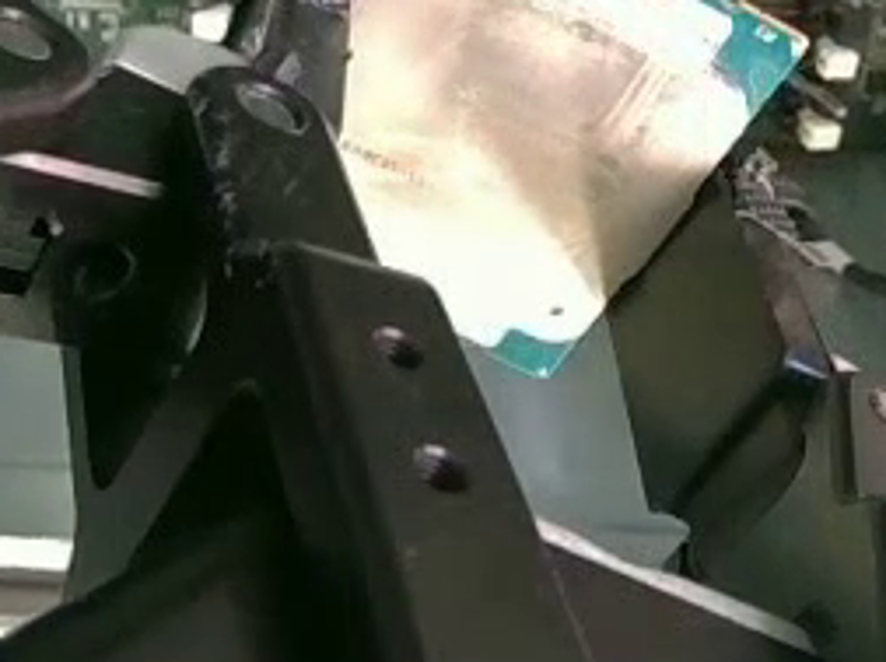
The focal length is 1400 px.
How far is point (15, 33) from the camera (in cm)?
10.2
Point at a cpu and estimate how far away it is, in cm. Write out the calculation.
Position in the image: (548, 145)
Opposite edges: (351, 23), (682, 214)
Apparent size = sqrt((682 - 351)**2 + (214 - 23)**2) = 382 px
Real size ~ 4.1 cm
Depth = focal length * real size / apparent size = 1400 * 4.1 / 382 = 15.0 cm
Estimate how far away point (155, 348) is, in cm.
10.9
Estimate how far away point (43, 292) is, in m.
0.106
